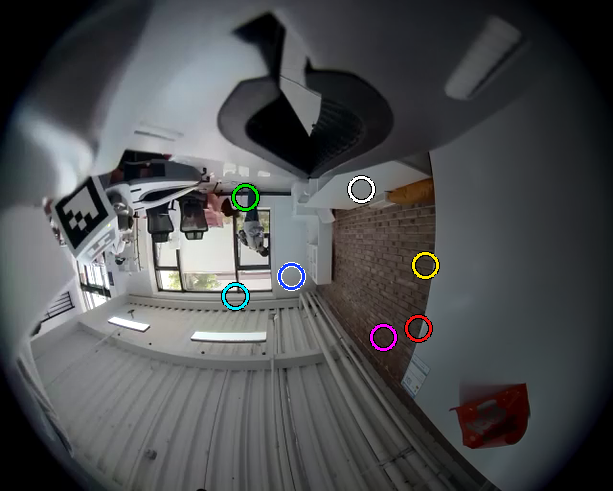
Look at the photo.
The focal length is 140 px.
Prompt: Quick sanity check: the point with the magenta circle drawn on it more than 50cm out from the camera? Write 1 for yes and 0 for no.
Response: 1

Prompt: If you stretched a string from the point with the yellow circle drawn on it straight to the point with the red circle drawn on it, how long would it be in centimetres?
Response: Just about 46cm.

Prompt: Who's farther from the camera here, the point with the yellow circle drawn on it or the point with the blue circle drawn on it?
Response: That would be the point with the blue circle drawn on it.

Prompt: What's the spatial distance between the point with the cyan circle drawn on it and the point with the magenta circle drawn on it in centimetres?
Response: Best guess: 359cm.

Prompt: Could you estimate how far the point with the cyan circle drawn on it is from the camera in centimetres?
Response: The depth is 353cm.

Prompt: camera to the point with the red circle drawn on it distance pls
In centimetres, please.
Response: Somewhere near 82cm.

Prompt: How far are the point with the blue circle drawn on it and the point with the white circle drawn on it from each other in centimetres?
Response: I get 303cm.

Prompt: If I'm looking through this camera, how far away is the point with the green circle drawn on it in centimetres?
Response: Close to 327cm.

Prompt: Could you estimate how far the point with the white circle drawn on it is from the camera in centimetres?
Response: The point with the white circle drawn on it sits about 99cm away.

